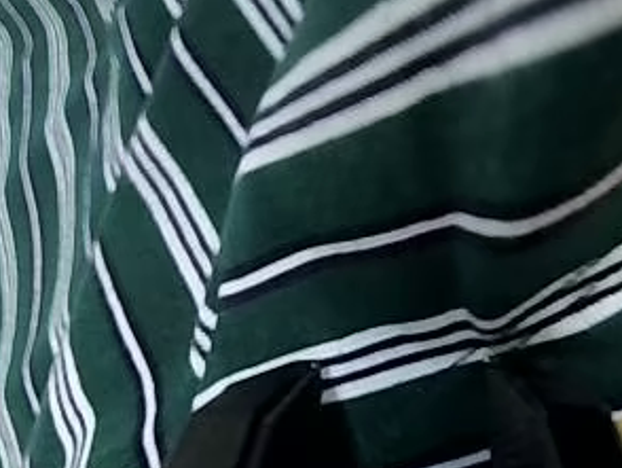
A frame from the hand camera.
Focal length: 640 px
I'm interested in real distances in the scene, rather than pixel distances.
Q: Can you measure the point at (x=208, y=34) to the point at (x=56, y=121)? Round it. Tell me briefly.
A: About 0.09 metres, straight-line.
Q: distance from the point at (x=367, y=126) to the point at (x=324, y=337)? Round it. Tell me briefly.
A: ~0.03 metres
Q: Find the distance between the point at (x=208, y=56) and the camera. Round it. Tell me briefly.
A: About 0.14 metres from the camera.
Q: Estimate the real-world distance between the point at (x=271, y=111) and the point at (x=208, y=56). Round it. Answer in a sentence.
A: I'd say 0.05 metres.
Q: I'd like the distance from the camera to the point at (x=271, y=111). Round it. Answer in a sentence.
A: I'd estimate 0.10 metres.
